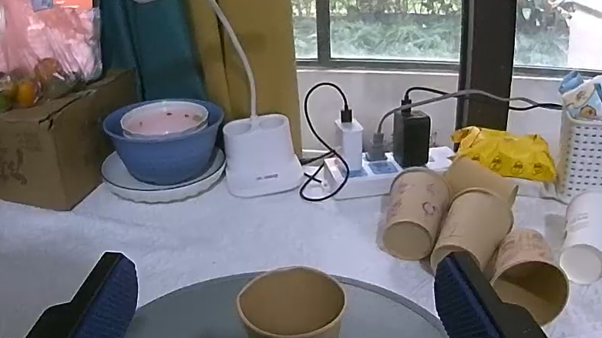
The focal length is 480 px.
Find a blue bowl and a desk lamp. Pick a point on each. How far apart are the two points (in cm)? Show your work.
Blue bowl: pixel (164, 145), depth ≈ 57.2 cm
Desk lamp: pixel (244, 118), depth ≈ 67.4 cm
Difference across the image ≈ 9.7 cm
Depth difference = 67.4 - 57.2 = 10.2 cm
Straight-line distance = √(difference across the image² + depth difference²) = √(9.7² + 10.2²) = 14.1 cm
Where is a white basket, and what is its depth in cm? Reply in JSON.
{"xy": [597, 141], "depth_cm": 48.6}
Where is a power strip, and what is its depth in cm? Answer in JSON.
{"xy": [369, 168], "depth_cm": 61.8}
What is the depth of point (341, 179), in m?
0.593
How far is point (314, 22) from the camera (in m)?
2.082
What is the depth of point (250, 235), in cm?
52.9
